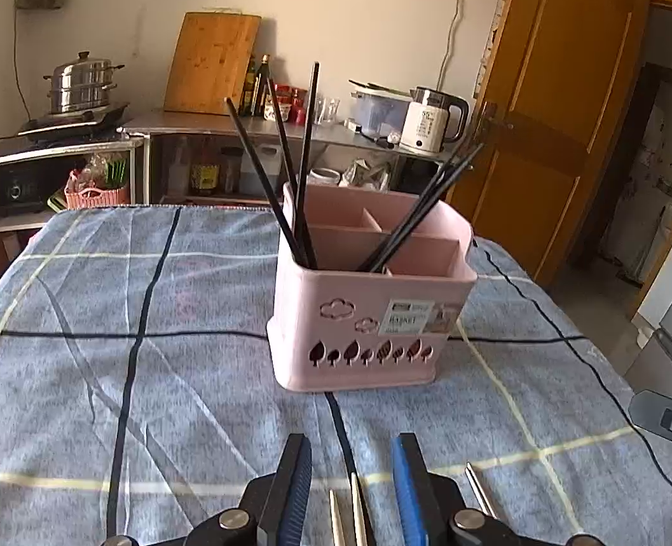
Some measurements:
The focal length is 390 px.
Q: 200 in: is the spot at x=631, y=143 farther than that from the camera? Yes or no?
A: No.
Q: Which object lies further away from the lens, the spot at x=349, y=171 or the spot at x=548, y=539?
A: spot at x=349, y=171
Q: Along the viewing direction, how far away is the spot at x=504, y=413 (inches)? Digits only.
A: 12.4
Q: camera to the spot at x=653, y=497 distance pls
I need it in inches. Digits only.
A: 9.3
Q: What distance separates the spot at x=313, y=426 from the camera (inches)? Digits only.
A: 10.7
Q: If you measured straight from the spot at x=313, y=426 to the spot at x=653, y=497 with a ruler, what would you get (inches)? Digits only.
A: 13.5
